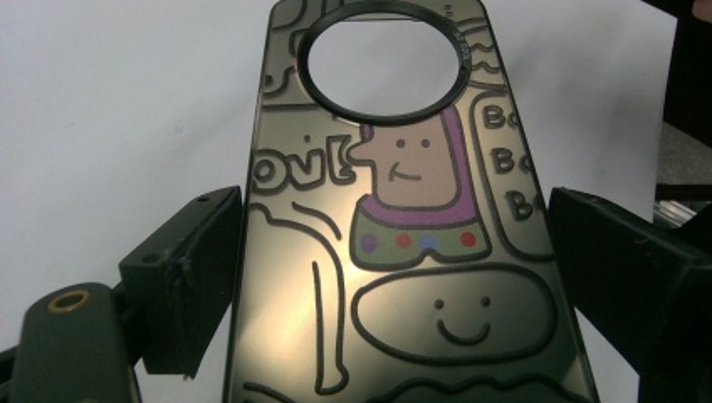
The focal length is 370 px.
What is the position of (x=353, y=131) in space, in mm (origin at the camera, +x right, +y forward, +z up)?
(-1, 93, 18)

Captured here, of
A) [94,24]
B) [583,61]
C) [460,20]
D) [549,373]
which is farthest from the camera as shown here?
[583,61]

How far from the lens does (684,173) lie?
3.924 ft

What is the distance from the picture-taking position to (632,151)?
0.24 metres

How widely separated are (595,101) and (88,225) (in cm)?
32.3

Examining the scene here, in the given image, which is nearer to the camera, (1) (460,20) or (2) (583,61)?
(1) (460,20)

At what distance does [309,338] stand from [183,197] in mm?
125

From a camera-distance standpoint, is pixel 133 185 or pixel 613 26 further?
pixel 613 26

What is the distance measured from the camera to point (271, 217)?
8.3 centimetres

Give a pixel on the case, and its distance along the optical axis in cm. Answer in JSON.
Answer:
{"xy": [402, 277], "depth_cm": 7.6}

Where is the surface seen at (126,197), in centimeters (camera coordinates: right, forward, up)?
(-10.4, 16.4, 0.2)

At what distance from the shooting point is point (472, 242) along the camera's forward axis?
80mm

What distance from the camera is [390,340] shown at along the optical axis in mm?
71

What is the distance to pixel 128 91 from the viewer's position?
0.20 meters

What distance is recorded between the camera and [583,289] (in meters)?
0.08

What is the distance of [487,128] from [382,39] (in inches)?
7.53

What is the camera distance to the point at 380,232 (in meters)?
0.08

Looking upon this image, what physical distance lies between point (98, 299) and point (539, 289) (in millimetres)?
83
